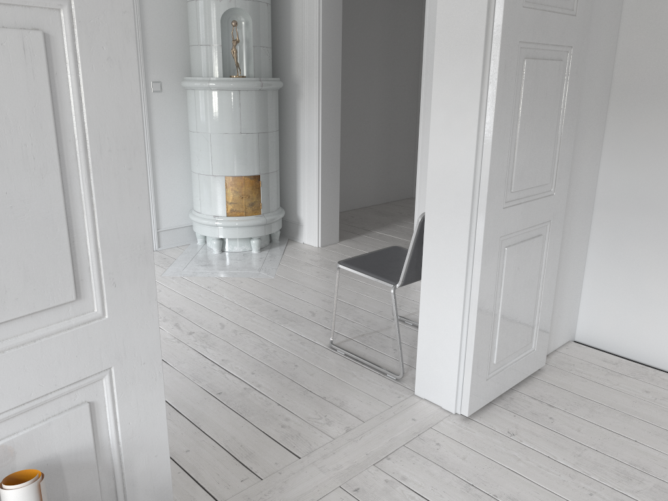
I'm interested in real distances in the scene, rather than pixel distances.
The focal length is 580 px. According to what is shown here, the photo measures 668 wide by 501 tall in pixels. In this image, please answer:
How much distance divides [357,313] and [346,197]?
2.75m

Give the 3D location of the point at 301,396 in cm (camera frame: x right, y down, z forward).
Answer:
(-14, 66, 256)

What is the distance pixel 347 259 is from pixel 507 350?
912 millimetres

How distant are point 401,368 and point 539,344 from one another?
67 centimetres

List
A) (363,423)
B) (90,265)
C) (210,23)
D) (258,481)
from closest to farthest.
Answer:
(90,265) → (258,481) → (363,423) → (210,23)

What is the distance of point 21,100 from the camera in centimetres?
98

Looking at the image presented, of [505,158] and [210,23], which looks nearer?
[505,158]

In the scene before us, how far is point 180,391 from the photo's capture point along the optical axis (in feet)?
8.51

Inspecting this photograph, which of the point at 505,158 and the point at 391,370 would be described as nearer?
the point at 505,158

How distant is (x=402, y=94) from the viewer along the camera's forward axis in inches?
249

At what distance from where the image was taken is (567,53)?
2.33 metres

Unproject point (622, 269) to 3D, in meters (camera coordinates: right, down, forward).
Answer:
(1.47, 0.10, 2.94)

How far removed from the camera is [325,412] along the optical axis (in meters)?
2.45

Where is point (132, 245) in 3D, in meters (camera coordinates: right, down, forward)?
(-0.42, -0.01, 1.20)

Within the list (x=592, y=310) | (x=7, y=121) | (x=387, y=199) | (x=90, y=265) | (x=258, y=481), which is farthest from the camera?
(x=387, y=199)

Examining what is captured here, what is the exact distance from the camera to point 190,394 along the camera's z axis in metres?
2.57

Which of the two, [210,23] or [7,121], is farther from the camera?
[210,23]

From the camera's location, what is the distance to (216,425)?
2.35 metres

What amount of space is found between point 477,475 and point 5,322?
1.66 m

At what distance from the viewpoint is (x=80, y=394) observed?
118 centimetres

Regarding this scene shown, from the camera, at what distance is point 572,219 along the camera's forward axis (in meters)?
2.84

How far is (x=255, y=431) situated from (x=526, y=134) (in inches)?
61.9

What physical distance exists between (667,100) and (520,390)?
1486 millimetres
